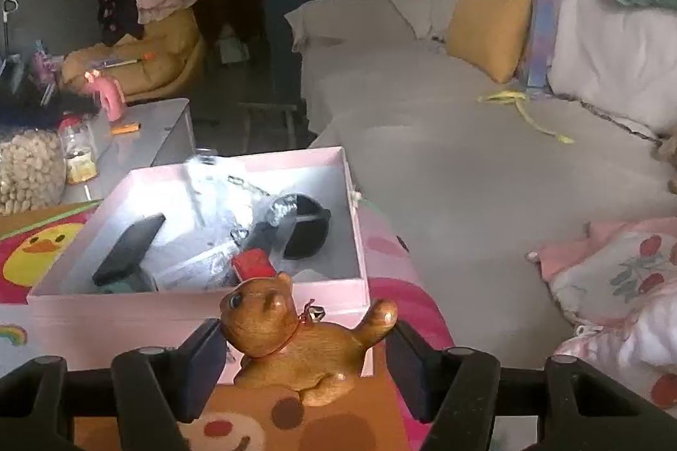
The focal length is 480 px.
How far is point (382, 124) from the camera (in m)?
0.961
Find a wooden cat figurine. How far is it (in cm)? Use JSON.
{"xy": [305, 339], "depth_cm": 12.7}
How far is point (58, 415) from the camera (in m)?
0.065
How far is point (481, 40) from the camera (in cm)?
126.3
